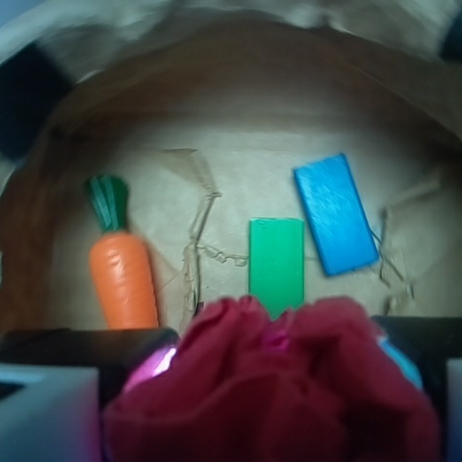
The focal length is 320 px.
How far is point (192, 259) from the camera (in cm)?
18.3
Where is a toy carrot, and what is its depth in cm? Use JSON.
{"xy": [124, 279], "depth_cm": 16.1}
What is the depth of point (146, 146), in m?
0.19
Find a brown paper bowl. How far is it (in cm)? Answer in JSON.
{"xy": [254, 115], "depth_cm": 18.5}
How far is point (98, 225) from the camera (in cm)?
18.5
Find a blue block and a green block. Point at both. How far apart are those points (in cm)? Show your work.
Blue block: at (336, 211), depth ≈ 16.9 cm
Green block: at (276, 260), depth ≈ 16.8 cm
Difference in the image plane ≈ 4.1 cm
Depth difference = 16.9 - 16.8 = 0.1 cm
Total distance = √(difference in the image plane² + depth difference²) = √(4.1² + 0.1²) = 4.1 cm
